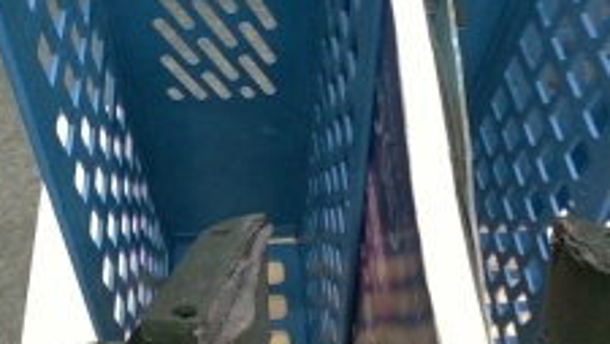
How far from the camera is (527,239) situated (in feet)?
0.811

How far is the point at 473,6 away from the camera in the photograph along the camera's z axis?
253 millimetres

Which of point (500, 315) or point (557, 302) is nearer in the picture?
point (557, 302)

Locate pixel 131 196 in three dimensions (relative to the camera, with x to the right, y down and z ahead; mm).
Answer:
(-73, 11, 258)

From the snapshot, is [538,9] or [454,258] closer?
[454,258]

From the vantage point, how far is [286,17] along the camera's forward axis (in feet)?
0.832

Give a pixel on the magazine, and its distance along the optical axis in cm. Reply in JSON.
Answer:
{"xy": [437, 245], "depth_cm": 9.3}

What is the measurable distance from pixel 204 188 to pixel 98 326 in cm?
15.6

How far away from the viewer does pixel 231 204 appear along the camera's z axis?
35.8 centimetres

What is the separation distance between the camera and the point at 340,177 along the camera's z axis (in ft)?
0.696

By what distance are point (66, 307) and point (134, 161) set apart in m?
0.142

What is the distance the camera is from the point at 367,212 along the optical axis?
17.5 centimetres

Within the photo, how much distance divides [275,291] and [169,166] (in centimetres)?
10.7

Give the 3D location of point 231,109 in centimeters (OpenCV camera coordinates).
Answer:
(-3.4, -2.9, 29.3)

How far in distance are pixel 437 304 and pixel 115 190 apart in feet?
0.559

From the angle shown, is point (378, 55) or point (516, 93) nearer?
point (378, 55)

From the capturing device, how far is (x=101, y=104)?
0.726ft

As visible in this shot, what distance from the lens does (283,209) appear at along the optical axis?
0.370 metres
